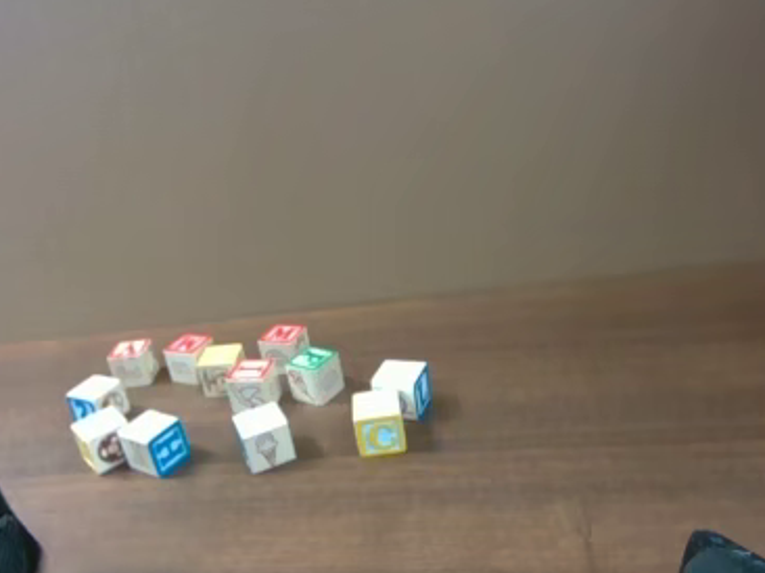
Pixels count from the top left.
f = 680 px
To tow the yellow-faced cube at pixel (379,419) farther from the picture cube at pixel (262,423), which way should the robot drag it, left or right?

Right.

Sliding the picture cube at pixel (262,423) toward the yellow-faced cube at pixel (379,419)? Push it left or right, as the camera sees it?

Right.

